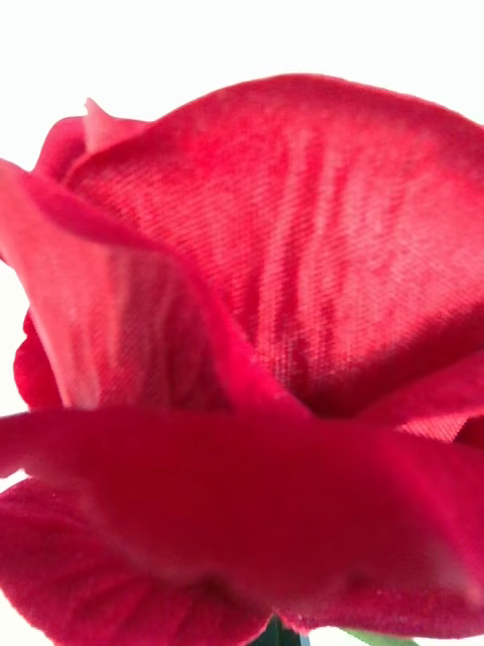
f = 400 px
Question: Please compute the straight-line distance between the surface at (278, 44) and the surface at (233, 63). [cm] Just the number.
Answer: 3.0

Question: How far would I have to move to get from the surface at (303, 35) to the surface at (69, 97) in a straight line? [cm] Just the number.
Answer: 13.7

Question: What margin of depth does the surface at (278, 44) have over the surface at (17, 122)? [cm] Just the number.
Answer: 3.3

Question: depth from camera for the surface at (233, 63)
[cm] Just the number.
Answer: 21.8

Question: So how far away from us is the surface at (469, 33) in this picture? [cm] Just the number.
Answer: 26.0

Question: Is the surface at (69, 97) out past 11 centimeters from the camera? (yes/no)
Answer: Yes

